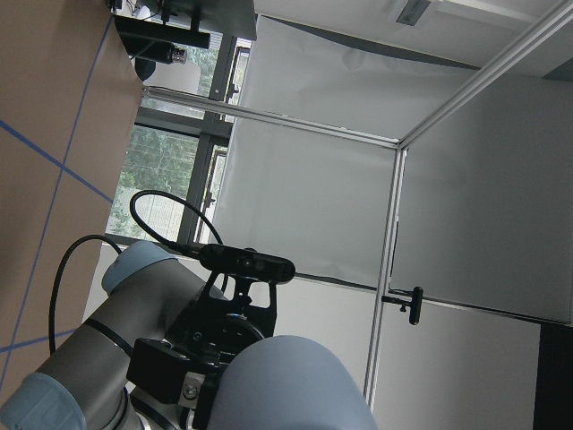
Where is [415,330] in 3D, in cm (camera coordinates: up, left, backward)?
(-72.5, -83.0, -268.3)

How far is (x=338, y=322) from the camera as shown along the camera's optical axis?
2.58 metres

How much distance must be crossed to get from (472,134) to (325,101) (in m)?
1.08

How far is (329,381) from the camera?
181mm

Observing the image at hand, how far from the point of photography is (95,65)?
100.2 cm

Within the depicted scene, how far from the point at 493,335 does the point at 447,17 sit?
6.821ft

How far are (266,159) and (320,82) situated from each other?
0.72m

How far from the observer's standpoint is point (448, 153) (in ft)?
9.69

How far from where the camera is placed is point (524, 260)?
288.2 cm

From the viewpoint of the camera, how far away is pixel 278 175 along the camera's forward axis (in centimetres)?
281.6

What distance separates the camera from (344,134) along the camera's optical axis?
1451mm

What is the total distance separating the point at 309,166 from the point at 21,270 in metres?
2.17

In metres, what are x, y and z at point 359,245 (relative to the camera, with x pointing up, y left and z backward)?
(-0.185, -0.487, -2.796)

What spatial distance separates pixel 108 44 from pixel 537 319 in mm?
3014

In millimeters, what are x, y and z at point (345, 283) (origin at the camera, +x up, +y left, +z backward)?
(-435, -383, -2746)

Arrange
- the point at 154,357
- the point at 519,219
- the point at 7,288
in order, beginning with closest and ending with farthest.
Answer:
the point at 154,357 → the point at 7,288 → the point at 519,219

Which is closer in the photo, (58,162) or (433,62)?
(58,162)

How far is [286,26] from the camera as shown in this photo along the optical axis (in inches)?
118.81

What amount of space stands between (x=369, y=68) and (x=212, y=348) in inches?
120.35

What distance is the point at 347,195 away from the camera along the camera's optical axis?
2841 mm

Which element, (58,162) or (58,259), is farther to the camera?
(58,259)

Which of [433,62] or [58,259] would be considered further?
[433,62]

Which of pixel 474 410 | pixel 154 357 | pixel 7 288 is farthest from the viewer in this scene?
pixel 474 410
